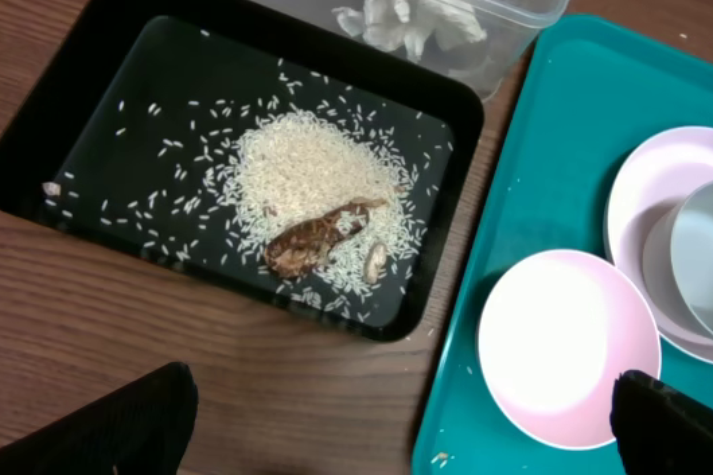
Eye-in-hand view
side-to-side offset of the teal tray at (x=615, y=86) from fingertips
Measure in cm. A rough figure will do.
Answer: 18 cm to the right
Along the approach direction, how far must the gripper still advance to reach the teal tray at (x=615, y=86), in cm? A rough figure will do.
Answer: About 32 cm
